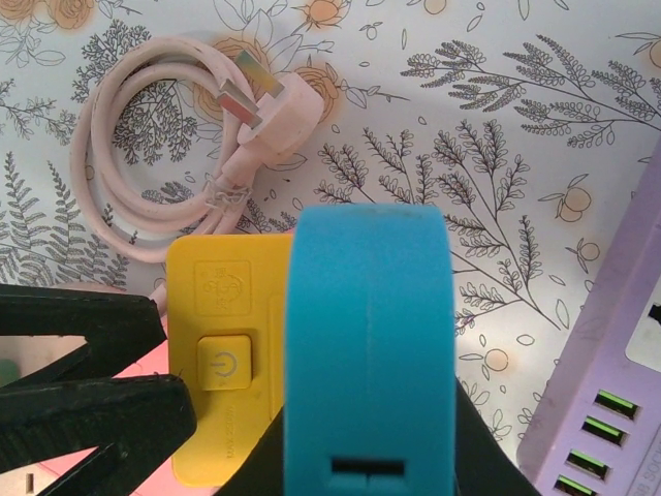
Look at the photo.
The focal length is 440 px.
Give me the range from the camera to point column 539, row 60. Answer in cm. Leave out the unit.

17.2

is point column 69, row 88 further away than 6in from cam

Yes.

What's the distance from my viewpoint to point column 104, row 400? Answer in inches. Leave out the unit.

3.3

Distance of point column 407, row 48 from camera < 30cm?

Yes.

